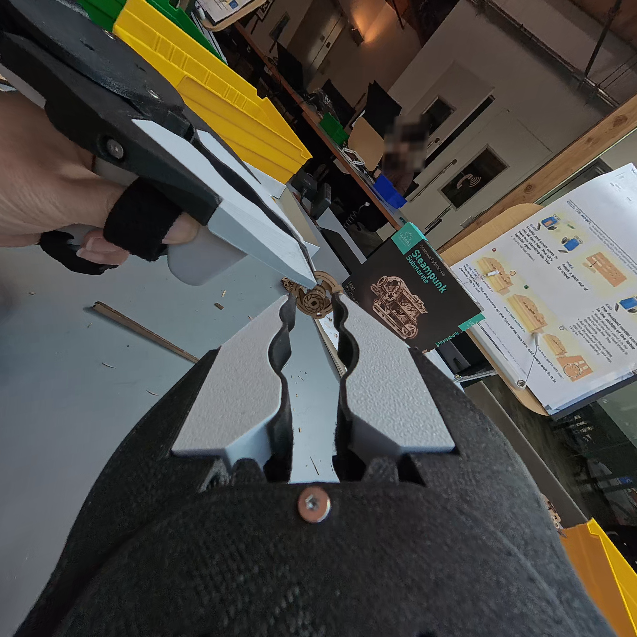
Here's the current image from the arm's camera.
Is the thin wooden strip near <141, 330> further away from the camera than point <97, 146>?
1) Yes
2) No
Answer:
1
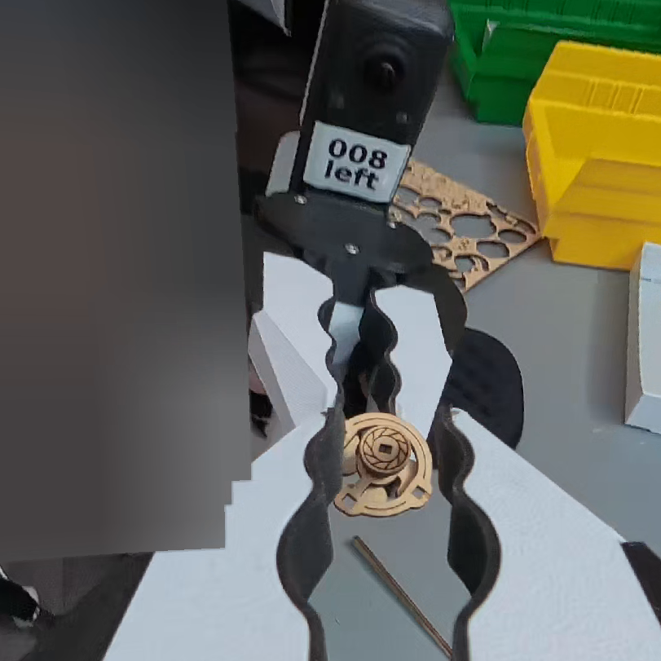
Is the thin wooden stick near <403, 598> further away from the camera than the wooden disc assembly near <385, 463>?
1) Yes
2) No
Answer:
1
